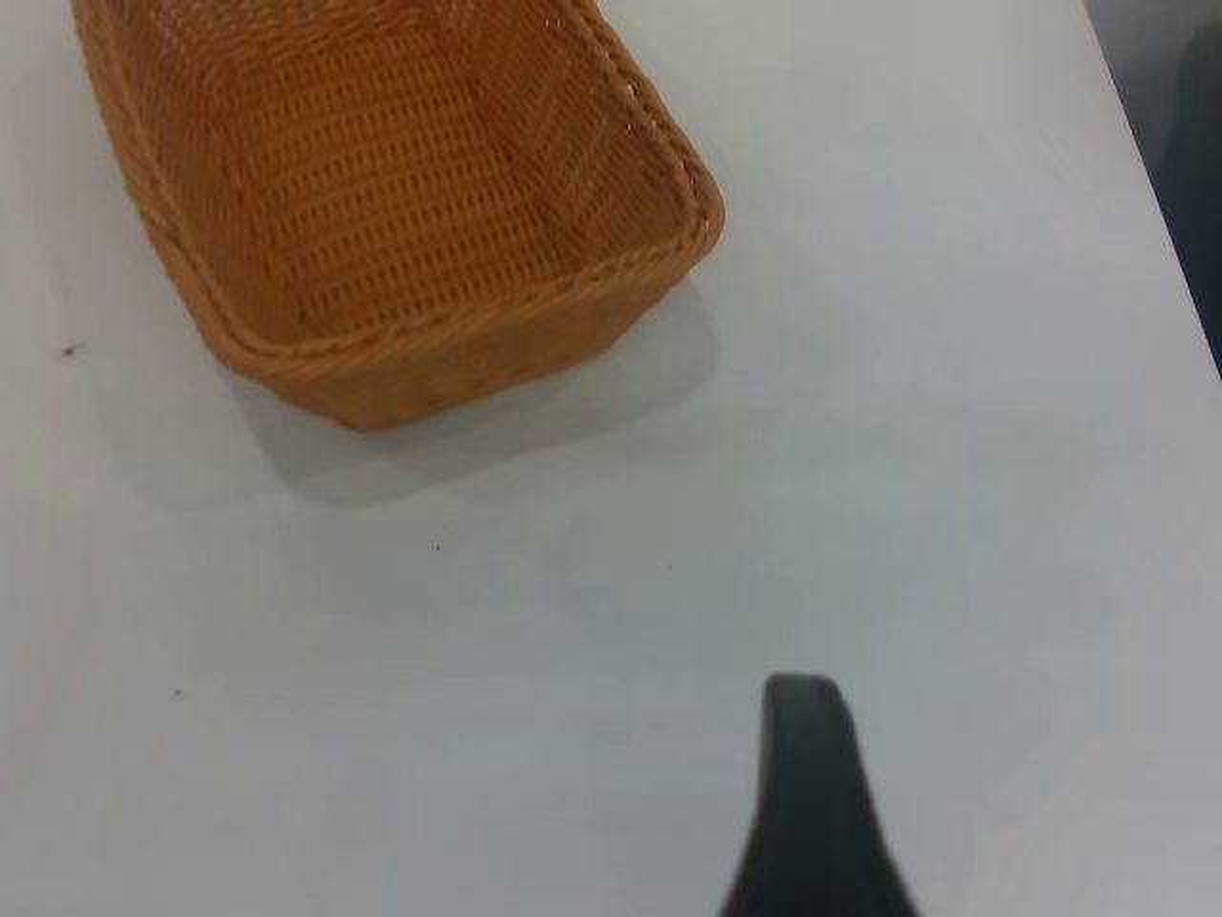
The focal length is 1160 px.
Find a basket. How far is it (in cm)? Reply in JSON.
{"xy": [413, 205], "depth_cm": 56.0}
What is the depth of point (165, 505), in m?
0.49
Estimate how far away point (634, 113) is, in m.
0.47
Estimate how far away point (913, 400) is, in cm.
52.5
